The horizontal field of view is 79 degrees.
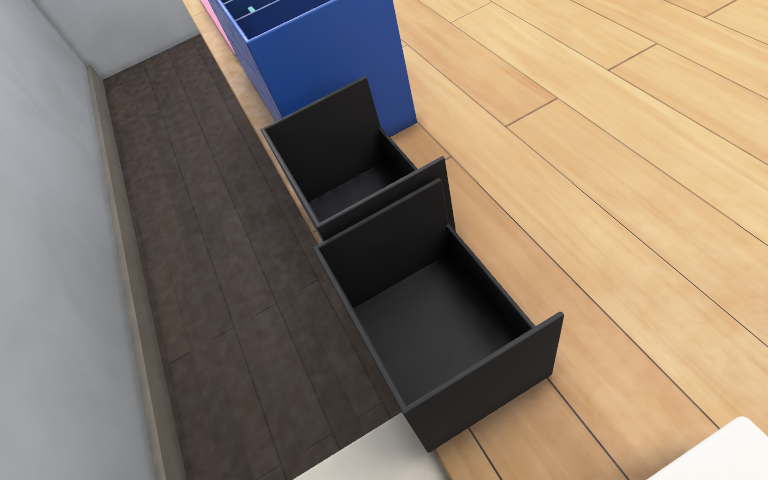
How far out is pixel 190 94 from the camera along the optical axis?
2.799 meters

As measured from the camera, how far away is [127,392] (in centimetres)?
147.9

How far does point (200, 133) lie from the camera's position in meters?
2.545

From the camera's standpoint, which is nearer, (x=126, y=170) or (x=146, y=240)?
(x=146, y=240)

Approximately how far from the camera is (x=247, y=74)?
133.9cm

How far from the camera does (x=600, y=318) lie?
2.423ft

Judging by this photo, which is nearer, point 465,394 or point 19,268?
point 465,394

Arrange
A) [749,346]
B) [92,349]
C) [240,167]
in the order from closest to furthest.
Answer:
1. [749,346]
2. [92,349]
3. [240,167]

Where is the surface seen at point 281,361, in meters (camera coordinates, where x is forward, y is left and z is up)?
(1.643, 0.359, -0.426)

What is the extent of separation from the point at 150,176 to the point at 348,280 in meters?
2.044

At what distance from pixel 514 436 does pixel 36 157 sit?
6.287 ft

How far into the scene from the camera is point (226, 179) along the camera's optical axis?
2.275 meters

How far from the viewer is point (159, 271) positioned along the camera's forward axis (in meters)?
2.017

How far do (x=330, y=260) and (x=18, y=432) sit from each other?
84.5 cm

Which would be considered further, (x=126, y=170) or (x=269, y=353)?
(x=126, y=170)

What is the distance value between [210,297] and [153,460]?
63.7 centimetres

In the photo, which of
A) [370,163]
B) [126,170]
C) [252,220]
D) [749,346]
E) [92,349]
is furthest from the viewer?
[126,170]

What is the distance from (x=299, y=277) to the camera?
1838mm

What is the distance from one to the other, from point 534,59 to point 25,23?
262.3 cm

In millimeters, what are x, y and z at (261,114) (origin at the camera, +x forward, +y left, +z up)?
(1252, 327, 335)

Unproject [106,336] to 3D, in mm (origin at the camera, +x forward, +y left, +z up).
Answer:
(1538, 910, -317)

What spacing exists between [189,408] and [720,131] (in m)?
1.692

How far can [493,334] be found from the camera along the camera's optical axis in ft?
2.469
